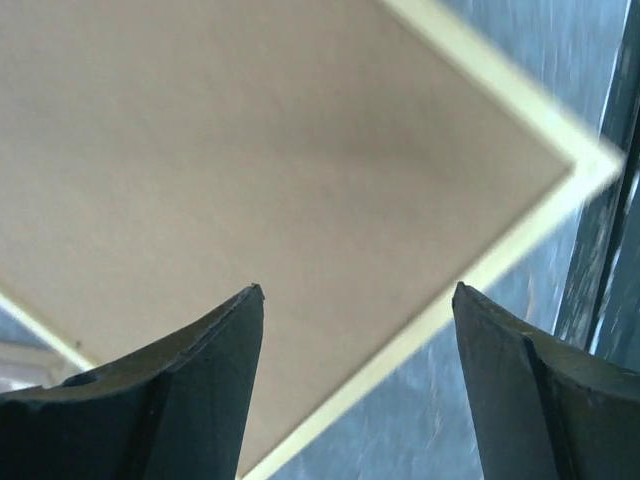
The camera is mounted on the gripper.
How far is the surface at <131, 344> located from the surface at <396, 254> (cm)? 26.2
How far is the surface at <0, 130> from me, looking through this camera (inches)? 13.8
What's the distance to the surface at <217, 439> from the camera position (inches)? 4.1
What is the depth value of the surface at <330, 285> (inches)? 11.7
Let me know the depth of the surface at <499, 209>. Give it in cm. 23.5
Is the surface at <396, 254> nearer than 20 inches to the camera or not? Yes
